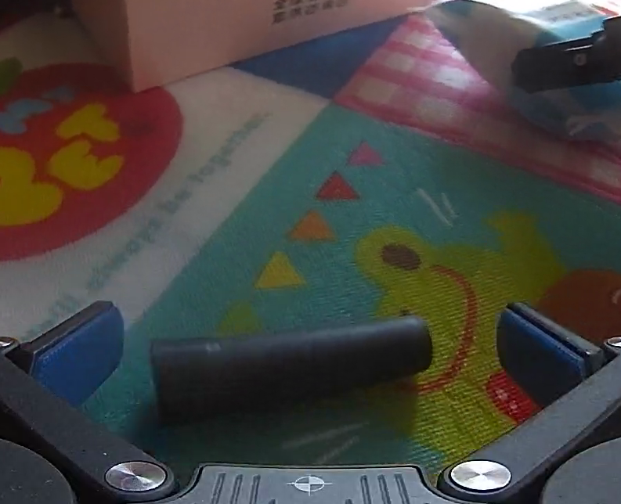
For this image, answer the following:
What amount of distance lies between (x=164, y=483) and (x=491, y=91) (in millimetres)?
254

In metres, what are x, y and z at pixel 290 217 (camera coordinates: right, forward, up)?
(-0.007, 0.207, 0.012)

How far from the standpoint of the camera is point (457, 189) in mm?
223

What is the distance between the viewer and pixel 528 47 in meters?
0.217

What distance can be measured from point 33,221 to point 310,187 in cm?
10.3

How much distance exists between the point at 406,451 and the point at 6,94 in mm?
234

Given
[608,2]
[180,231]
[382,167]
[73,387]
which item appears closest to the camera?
[73,387]

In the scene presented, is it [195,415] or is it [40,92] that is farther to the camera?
[40,92]

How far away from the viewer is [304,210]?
210 millimetres

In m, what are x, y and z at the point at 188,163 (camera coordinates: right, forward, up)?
(-0.047, 0.223, 0.034)

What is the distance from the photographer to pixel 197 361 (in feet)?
0.454

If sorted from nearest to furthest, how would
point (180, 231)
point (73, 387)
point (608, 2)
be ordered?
point (73, 387) < point (180, 231) < point (608, 2)

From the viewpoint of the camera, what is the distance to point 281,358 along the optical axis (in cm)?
14.2

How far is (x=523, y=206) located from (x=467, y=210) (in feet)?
0.077

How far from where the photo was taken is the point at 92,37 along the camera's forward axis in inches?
11.20

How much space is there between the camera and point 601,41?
169 mm

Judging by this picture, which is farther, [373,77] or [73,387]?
[373,77]

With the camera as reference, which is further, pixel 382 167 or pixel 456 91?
pixel 456 91

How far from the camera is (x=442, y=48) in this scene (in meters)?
0.295

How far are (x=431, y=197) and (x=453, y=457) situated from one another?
0.104m

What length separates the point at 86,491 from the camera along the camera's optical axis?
6.6cm

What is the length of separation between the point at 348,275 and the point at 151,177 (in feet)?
0.277

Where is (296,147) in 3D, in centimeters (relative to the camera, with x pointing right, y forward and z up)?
(-0.6, 23.3, 4.2)
